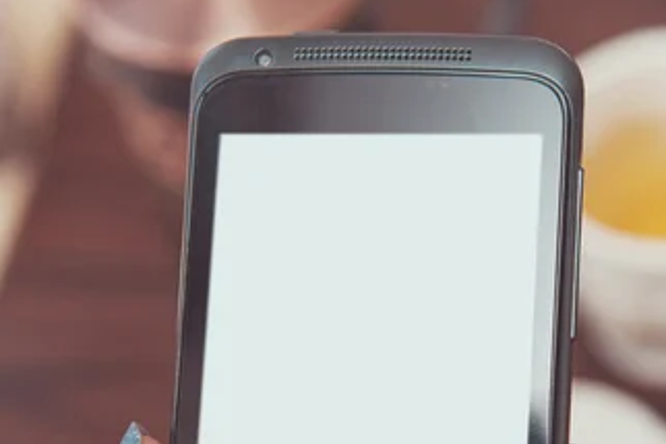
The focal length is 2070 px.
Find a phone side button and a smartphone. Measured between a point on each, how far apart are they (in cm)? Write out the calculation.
Phone side button: pixel (576, 252), depth ≈ 34.1 cm
Smartphone: pixel (369, 411), depth ≈ 34.4 cm
Gap in the image plane ≈ 4.3 cm
Depth gap = 34.4 - 34.1 = 0.3 cm
Straight-line distance = sqrt(gap in the image plane^2 + depth gap^2) = sqrt(4.3^2 + 0.3^2) = 4.3 cm
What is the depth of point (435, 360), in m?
0.342
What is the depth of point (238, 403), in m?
0.344
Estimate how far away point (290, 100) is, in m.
0.347
